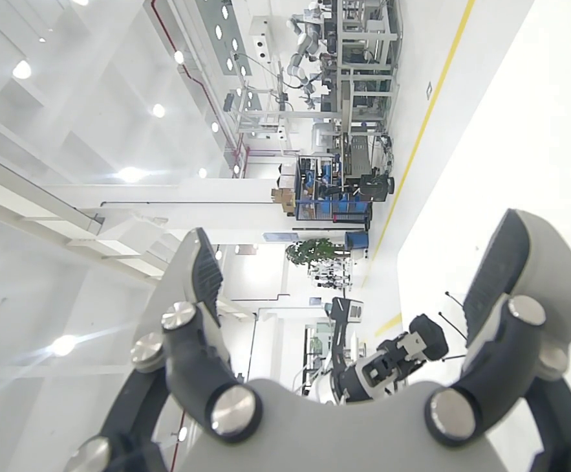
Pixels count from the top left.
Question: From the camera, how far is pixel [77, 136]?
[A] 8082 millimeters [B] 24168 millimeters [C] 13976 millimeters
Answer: A

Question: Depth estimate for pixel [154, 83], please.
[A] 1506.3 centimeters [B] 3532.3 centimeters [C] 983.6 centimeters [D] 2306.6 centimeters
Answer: C

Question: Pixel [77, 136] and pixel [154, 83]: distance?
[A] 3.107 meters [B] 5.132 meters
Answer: A

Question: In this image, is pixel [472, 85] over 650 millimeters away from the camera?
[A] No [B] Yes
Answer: B

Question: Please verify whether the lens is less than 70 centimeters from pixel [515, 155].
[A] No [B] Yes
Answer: B

